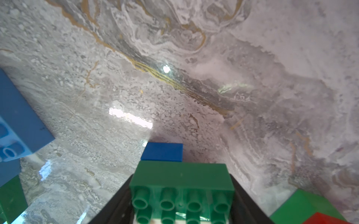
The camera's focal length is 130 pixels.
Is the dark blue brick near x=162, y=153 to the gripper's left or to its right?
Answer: Left.
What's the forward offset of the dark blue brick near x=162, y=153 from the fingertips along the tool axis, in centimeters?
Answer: 1.2 centimeters.
